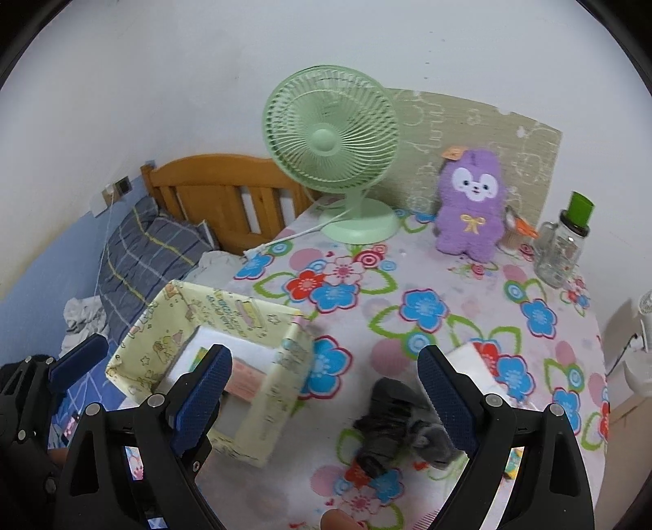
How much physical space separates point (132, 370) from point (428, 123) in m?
0.645

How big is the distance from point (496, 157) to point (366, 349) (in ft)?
1.467

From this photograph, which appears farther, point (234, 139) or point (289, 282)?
point (234, 139)

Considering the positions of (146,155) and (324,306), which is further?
(146,155)

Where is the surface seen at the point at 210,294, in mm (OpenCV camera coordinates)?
(-132, 18, 272)

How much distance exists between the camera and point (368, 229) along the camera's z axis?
1.541ft

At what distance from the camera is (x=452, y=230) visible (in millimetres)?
403

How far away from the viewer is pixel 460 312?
334 mm

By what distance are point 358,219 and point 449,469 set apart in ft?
1.497

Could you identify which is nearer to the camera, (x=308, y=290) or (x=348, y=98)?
(x=348, y=98)

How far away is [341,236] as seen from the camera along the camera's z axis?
481 mm

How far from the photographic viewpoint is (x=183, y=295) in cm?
30.0

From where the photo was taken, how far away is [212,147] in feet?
2.275

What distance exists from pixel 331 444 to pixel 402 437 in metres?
0.076

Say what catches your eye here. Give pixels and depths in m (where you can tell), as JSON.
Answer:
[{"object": "white tissue pack", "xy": [472, 362], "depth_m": 0.252}, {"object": "purple plush", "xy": [470, 203], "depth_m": 0.374}, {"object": "jar", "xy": [562, 248]}, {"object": "yellow box", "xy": [261, 367], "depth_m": 0.293}, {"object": "table", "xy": [468, 294], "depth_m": 0.358}, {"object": "dark crumpled cloth", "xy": [390, 427], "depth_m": 0.210}]

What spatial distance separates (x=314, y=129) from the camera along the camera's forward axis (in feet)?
0.993

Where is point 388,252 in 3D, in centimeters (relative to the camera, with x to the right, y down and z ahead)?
(11.9, -5.0, 45.1)

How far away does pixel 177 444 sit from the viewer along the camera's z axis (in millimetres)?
54
